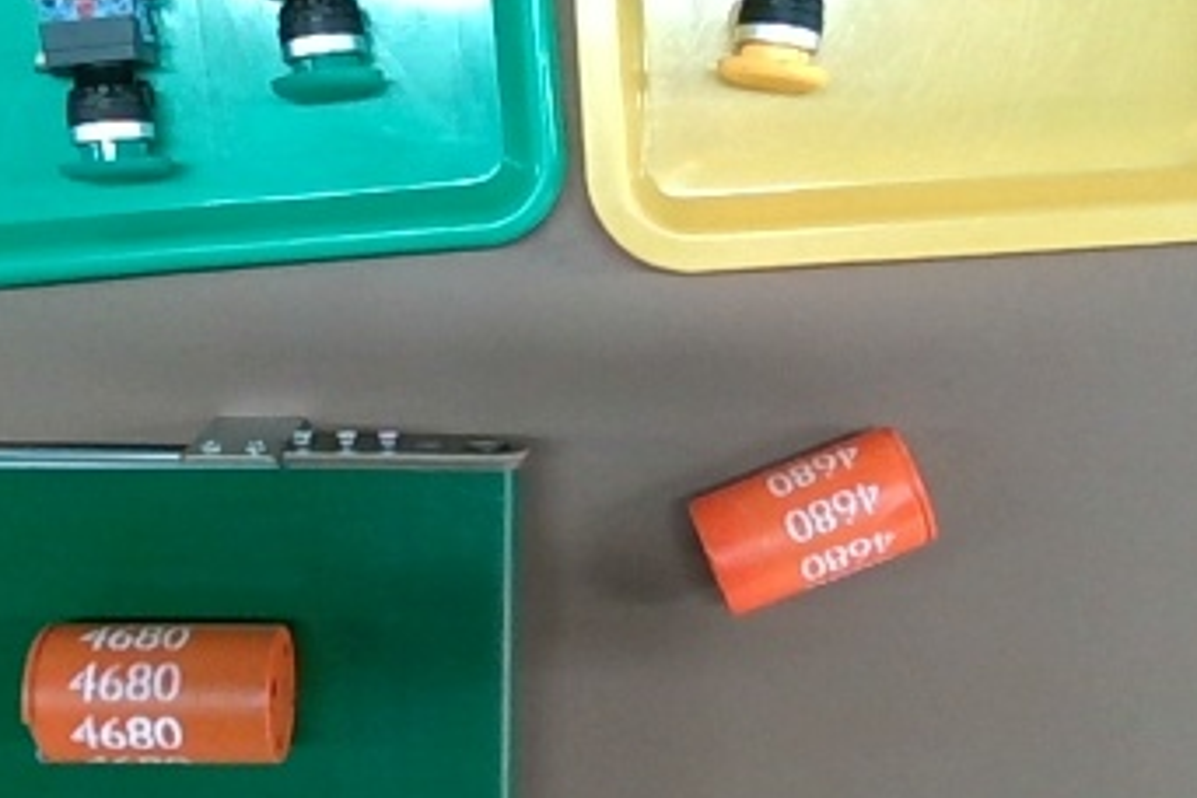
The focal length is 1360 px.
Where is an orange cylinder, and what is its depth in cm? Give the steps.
Location: (110, 687)
Edges: (22, 693), (292, 693)
Size in the image = 292 - 22 = 270 px
Physical size ~ 8.8 cm
Distance = focal length * physical size / size in the image = 1360 * 8.8 / 270 = 44.3 cm
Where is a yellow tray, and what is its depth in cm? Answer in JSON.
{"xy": [1153, 92], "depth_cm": 48.7}
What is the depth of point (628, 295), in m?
0.506
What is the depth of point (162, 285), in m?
0.508
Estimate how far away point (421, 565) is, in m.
0.461
